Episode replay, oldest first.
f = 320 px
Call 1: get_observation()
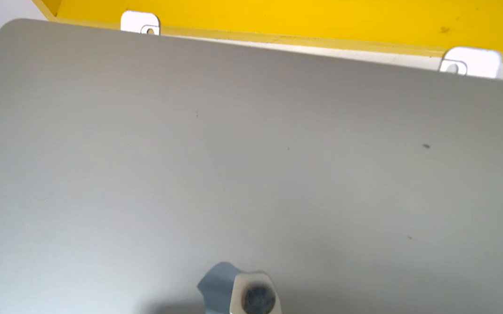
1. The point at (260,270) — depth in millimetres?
about 110 millimetres
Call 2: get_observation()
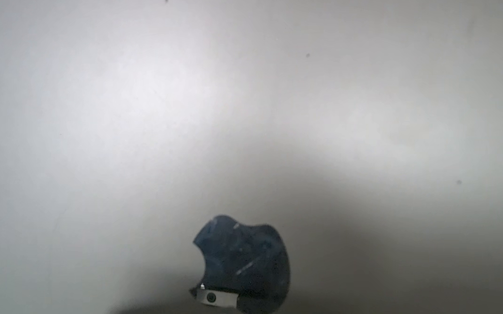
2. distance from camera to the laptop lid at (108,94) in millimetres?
about 88 millimetres
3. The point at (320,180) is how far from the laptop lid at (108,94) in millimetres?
about 65 millimetres
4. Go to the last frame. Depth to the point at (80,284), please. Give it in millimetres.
about 97 millimetres
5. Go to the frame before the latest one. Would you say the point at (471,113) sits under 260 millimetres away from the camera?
yep
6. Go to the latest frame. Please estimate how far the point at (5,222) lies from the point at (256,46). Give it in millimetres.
about 93 millimetres
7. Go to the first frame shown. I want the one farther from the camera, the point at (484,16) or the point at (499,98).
the point at (484,16)
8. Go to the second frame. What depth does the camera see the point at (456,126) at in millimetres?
about 91 millimetres
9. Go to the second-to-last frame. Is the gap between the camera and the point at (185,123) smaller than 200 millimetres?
yep
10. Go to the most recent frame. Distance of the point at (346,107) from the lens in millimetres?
about 89 millimetres
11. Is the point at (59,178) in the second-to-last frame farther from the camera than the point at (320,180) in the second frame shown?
yep
